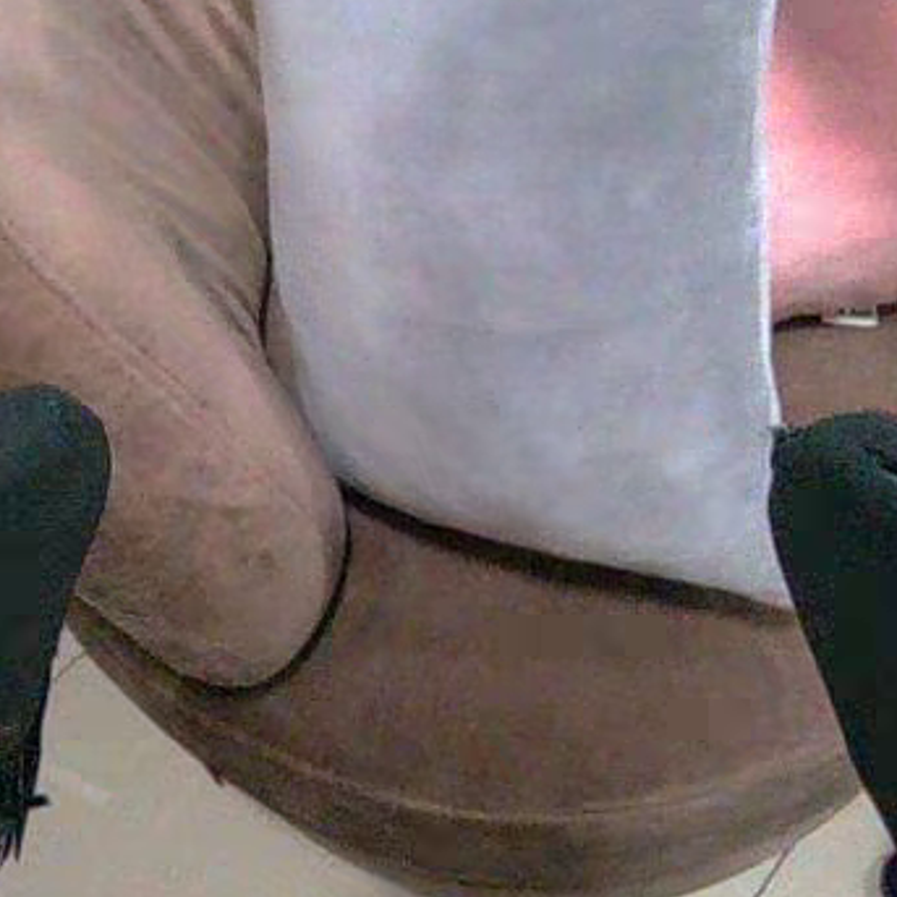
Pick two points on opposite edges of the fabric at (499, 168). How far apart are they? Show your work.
Physical size: about 19.3 cm
Endpoints: (270, 168), (762, 168)
Size in pixels = 762 - 270 = 492 px
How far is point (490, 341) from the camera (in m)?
0.415
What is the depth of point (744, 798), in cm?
47.0
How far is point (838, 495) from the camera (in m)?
0.089
